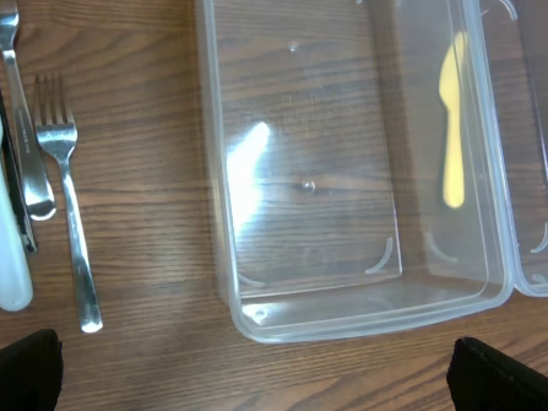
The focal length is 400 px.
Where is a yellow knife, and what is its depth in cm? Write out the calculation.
Position in the image: (454, 184)
Endpoints: (450, 207), (453, 43)
Size in the image = √((453 - 450)² + (207 - 43)²) = 164 px
True size ≈ 11.9 cm
Distance from the camera = focal length · true size / size in the image = 400 · 11.9 / 164 = 29.0 cm
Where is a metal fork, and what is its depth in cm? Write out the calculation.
Position in the image: (53, 115)
Endpoints: (45, 77), (96, 330)
Size in the image = √((96 - 45)² + (330 - 77)²) = 258 px
True size ≈ 18.1 cm
Distance from the camera = focal length · true size / size in the image = 400 · 18.1 / 258 = 28.1 cm
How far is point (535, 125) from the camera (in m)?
0.408
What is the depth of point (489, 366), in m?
0.079
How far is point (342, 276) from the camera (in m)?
0.327
